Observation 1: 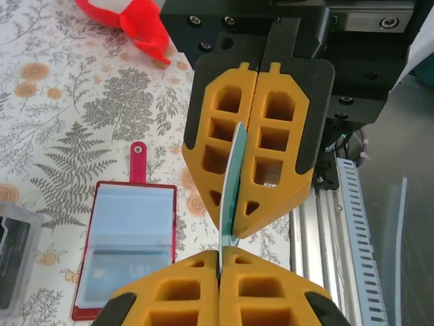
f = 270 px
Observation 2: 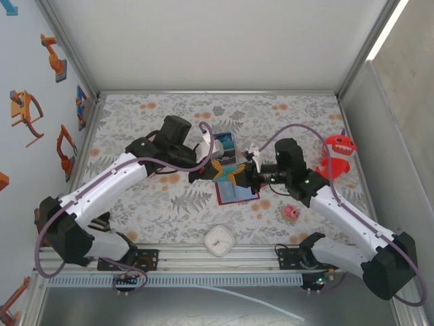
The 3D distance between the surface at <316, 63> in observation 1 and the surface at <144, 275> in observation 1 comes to 289 mm.
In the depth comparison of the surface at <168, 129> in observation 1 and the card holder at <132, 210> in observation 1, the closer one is the card holder at <132, 210> in observation 1.
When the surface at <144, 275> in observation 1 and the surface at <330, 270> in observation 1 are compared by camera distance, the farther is the surface at <330, 270> in observation 1.
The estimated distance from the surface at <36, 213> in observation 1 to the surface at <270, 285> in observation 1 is 329 mm.
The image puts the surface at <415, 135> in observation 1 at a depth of 554 mm.
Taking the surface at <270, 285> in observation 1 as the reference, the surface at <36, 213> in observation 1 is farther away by 240 mm.
